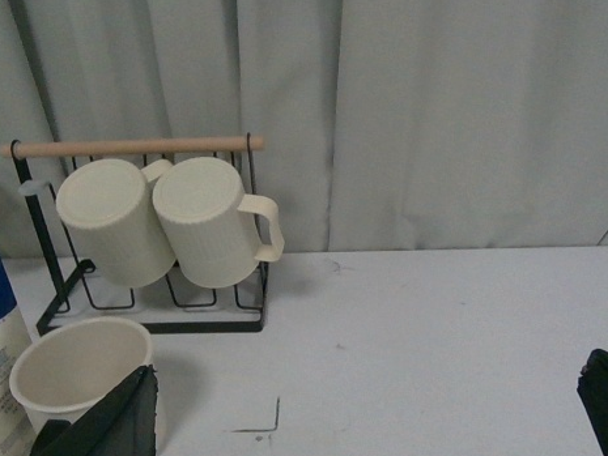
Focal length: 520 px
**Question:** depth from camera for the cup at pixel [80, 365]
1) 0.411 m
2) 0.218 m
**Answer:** 1) 0.411 m

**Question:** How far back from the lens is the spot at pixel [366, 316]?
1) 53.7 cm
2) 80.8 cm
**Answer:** 1) 53.7 cm

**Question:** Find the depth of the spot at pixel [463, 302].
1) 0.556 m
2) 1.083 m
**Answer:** 1) 0.556 m

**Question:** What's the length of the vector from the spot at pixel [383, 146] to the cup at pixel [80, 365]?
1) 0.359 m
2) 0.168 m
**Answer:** 1) 0.359 m

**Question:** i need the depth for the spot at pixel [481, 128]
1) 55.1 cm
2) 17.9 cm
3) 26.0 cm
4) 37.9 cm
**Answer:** 1) 55.1 cm

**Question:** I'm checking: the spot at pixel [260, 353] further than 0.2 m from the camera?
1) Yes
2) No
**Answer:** 1) Yes

